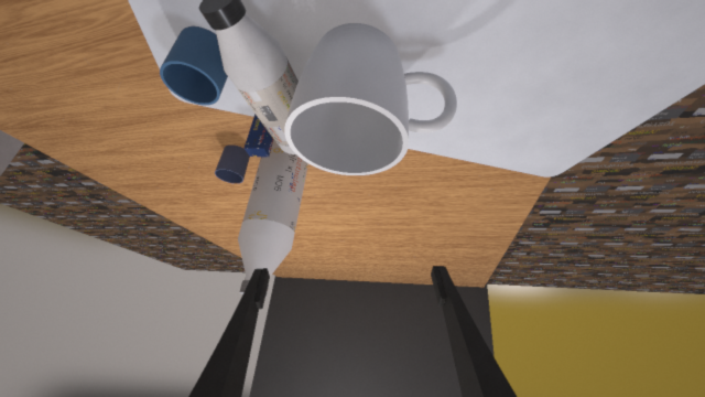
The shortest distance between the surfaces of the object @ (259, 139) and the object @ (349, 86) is 75mm.
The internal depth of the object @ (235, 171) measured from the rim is 39mm.
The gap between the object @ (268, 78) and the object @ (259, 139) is 6mm.
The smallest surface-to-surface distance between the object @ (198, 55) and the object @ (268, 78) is 8mm.
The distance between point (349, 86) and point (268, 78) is 87mm.
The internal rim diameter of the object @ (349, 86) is 91mm.
